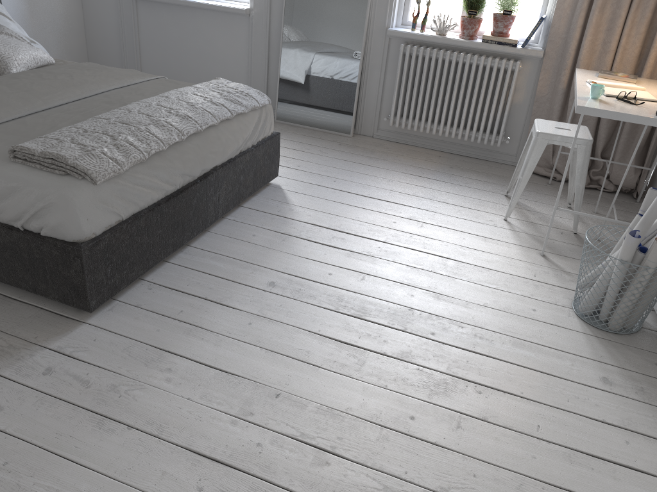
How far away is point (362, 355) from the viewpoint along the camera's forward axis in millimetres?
2133

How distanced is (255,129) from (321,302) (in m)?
1.14

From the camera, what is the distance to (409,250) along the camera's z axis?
289 centimetres

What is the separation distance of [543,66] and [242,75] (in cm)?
235

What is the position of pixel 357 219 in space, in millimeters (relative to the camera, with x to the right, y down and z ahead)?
(162, -137, 3159)

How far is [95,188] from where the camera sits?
205cm

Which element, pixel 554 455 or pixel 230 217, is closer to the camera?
pixel 554 455

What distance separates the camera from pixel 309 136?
4.38 metres

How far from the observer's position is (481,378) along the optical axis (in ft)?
6.81

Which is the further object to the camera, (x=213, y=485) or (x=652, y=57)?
(x=652, y=57)

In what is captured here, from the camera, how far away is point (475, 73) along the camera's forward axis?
13.3ft

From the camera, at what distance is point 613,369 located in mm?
2184

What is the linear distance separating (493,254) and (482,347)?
2.71 feet

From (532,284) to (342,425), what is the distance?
1336 mm

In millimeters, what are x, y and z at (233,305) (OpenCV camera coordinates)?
(-390, 253, 2343)

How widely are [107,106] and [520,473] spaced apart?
92.5 inches

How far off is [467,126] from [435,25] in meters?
0.74

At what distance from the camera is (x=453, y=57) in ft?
12.9

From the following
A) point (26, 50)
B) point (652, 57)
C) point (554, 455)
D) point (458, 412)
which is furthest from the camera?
point (652, 57)

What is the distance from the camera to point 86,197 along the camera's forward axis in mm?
2020

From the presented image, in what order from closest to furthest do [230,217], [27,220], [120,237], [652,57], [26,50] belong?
[27,220], [120,237], [230,217], [26,50], [652,57]

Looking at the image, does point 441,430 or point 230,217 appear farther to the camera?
point 230,217

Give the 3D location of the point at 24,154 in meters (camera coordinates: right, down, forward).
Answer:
(-1.11, -0.33, 2.08)
